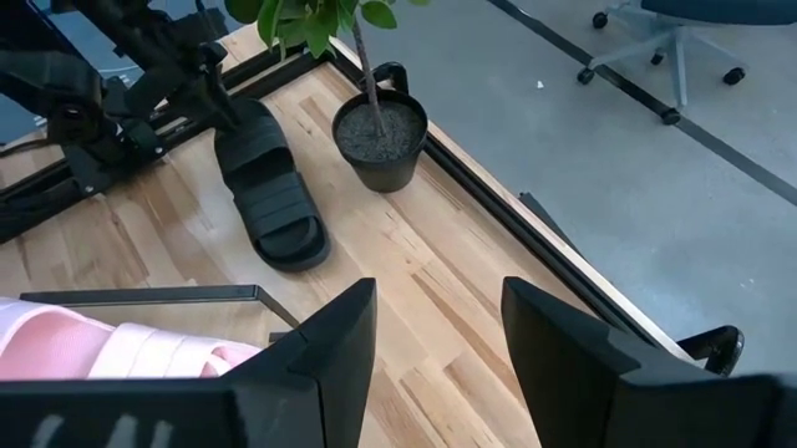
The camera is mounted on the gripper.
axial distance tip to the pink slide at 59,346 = 140 mm
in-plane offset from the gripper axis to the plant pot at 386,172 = left 36 mm and down 63 mm
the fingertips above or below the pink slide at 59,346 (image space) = above
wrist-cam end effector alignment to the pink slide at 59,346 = left 258 mm and down 126 mm
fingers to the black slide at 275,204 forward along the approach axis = 394 mm
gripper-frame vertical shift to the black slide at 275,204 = down 101 mm
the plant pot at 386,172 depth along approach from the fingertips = 409 mm
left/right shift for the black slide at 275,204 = left 177 mm
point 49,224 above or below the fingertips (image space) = above
